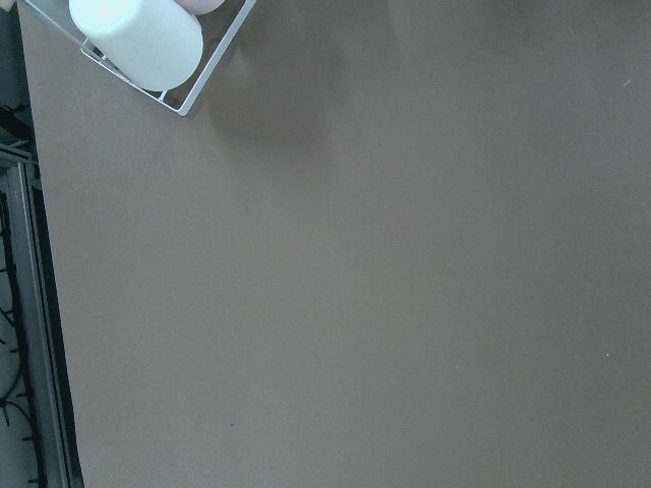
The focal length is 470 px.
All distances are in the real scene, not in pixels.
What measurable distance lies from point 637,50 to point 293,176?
0.34m

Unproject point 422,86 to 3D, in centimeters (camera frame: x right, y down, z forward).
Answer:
(9.2, -15.3, 45.2)

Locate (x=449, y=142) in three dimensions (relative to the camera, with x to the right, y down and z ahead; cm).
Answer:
(11.6, -9.8, 44.7)

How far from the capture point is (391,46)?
1.502 ft

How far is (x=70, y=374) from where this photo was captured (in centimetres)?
47.9

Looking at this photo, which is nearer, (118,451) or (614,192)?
(614,192)

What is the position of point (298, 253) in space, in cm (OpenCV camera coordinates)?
(-2.7, 0.7, 45.8)

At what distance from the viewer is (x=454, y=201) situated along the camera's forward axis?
443 mm

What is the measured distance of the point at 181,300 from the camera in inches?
18.47

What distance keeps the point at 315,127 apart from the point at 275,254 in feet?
0.43

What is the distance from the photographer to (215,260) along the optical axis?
0.47m

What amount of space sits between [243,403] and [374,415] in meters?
0.13

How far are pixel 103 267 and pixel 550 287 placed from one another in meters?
0.43

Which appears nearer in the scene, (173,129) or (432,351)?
(432,351)

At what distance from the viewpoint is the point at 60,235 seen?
48.7cm

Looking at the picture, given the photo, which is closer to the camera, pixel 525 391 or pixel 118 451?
pixel 525 391

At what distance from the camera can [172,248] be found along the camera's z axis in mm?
473

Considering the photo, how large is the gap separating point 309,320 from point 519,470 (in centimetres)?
23.2

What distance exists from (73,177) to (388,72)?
336 millimetres

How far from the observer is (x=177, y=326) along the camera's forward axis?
0.47 m

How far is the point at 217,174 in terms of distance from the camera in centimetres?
47.1
